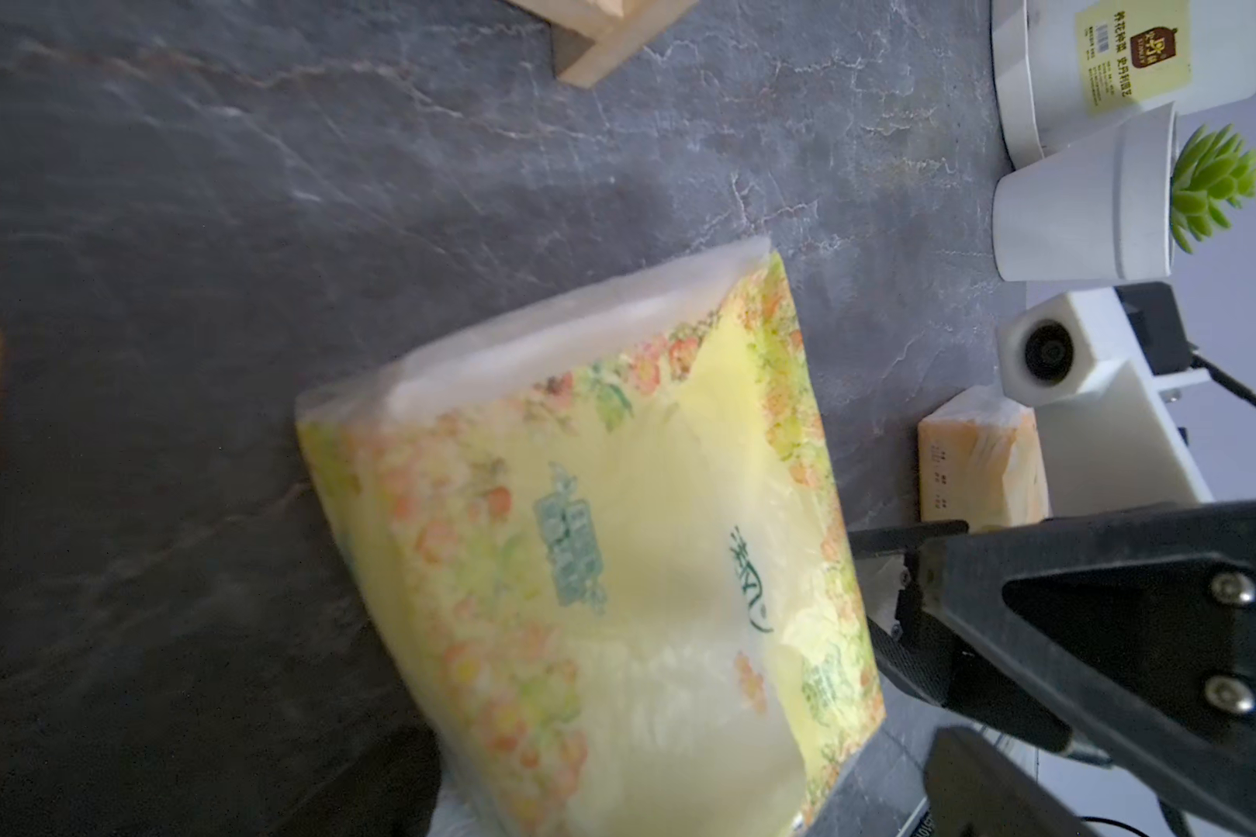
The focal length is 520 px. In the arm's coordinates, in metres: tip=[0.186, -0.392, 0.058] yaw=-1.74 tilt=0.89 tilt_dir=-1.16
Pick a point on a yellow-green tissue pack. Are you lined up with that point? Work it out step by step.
Yellow-green tissue pack: at (575, 482)
Where the gripper would land if it went straight down: (672, 754)
Error right in the image ≈ -0.021 m
Error up in the image ≈ 0.048 m
Image right, in the arm's axes = (cos(yaw), sin(yaw)) = (cos(-1.74), sin(-1.74)) = (-0.168, -0.986)
Image up, in the arm's axes = (-sin(yaw), cos(yaw)) = (0.986, -0.168)
Move = error right × image right + error up × image up = -0.021 × (-0.168, -0.986) + 0.048 × (0.986, -0.168) = (0.051, 0.013) m
Goal = tip + move = (0.186, -0.392) + (0.051, 0.013) = (0.237, -0.379) m
Distance to move = √(0.051² + 0.013²) = 0.053 m
Lined up (within 0.02 m)? 0.053 ≥ 0.02, so no
